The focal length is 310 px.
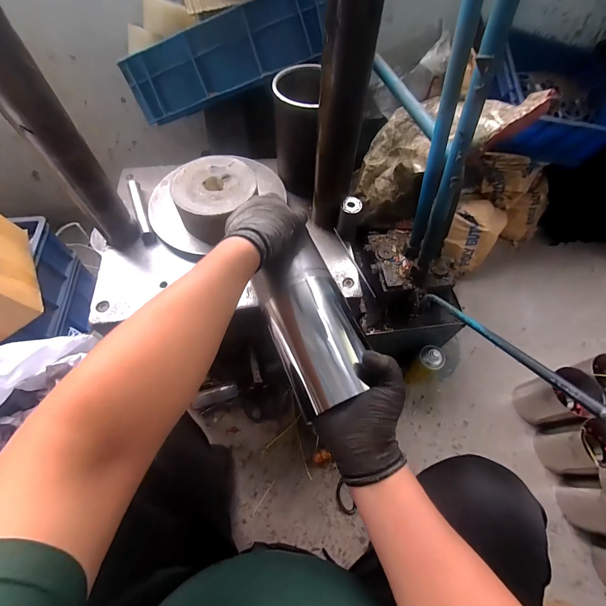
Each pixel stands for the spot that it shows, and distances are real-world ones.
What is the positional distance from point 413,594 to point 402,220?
0.669 metres

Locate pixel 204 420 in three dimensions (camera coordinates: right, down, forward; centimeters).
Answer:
(-26.7, 32.0, 84.9)

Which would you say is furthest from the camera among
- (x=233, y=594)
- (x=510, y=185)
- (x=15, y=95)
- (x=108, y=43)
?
(x=510, y=185)

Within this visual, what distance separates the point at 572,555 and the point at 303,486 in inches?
25.33

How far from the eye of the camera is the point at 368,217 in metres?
0.742

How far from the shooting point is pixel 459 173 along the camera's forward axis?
1.541 ft

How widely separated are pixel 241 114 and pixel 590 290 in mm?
1298

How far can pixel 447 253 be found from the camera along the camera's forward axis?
1038mm

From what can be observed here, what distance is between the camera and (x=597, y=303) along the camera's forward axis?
42.68 inches

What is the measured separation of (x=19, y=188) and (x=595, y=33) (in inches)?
76.84

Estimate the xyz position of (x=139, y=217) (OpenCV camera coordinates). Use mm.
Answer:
(-306, -162, 588)

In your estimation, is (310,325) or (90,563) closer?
(90,563)

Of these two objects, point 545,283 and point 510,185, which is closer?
point 510,185

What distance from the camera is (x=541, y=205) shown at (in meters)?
1.106

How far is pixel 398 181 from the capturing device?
0.710m

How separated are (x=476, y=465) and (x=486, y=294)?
802 mm

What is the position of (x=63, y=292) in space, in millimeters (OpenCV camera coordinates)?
(-657, -28, 857)

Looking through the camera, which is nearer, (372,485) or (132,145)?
(372,485)

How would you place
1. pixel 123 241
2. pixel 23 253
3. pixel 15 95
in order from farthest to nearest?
1. pixel 23 253
2. pixel 123 241
3. pixel 15 95

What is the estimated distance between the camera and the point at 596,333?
1.024m

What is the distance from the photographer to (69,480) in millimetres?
204

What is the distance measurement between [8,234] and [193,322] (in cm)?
71.4

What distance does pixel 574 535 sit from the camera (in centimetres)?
73.8
